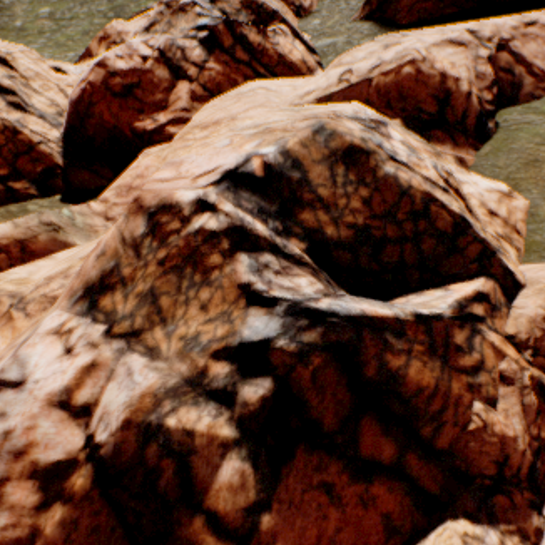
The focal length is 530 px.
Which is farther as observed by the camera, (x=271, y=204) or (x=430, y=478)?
(x=271, y=204)

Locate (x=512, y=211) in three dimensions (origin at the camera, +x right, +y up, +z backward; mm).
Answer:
(7694, 1830, -18087)

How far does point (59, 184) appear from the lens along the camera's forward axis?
2619cm

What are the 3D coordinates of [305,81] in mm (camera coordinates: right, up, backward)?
(1512, 9122, -27622)

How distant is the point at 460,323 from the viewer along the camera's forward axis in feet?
32.1

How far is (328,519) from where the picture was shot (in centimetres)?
775

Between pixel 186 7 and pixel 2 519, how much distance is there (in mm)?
29674

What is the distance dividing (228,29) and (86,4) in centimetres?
3543

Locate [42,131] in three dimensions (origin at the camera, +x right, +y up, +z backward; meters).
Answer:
(-11.76, 7.03, -27.76)

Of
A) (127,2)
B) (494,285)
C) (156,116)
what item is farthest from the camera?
(127,2)

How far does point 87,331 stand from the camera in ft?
30.6

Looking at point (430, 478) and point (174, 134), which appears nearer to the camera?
point (430, 478)

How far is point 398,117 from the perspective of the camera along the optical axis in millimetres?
21791

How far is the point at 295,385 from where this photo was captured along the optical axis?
7952 mm

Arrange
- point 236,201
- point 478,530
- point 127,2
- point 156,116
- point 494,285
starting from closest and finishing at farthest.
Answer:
point 478,530, point 236,201, point 494,285, point 156,116, point 127,2

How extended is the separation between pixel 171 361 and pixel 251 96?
1921 cm

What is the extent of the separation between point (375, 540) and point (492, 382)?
368cm

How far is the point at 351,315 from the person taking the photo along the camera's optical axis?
28.7 ft

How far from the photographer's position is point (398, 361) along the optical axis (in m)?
8.64

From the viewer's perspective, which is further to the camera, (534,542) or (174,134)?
(174,134)

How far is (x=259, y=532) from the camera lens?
287 inches

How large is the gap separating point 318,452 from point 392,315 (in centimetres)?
266

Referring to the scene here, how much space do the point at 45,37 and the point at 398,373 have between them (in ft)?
177
